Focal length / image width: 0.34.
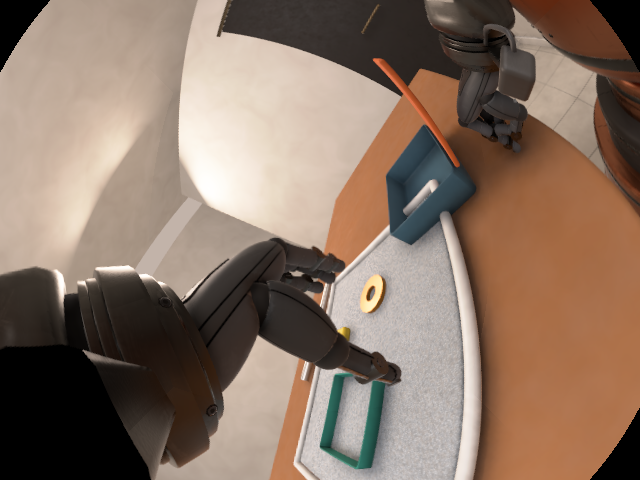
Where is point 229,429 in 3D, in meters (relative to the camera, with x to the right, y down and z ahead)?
(-1.153, 2.415, 1.853)

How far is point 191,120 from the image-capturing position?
5.977 ft

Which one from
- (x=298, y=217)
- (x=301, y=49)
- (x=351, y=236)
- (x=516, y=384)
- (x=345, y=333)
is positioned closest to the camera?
(x=516, y=384)

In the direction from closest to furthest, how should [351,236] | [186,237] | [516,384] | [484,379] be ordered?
[516,384] → [484,379] → [351,236] → [186,237]

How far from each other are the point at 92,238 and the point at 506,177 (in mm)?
3015

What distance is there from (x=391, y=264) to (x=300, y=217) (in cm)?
234.2

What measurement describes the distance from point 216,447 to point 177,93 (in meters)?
4.53

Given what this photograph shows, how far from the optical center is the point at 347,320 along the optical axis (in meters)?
0.42

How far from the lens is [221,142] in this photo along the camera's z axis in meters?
2.01

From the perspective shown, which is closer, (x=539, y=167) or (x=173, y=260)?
(x=539, y=167)

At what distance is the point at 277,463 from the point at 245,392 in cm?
248.4

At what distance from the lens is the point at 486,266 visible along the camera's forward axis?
17.8 cm

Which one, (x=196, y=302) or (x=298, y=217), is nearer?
(x=196, y=302)

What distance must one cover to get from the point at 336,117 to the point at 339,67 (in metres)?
0.45

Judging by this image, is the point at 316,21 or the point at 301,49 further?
the point at 301,49

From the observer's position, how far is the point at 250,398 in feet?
7.31

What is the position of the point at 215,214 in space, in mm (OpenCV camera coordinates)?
(-1903, -464, 3635)

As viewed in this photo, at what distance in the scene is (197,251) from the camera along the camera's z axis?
10.217ft

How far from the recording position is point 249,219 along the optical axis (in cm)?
284.9

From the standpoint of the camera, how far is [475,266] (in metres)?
0.19

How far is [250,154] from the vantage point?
2082mm

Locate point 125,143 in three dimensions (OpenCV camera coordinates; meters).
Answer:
(-2.092, -1.038, 1.507)

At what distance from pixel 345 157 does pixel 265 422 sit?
3319 mm
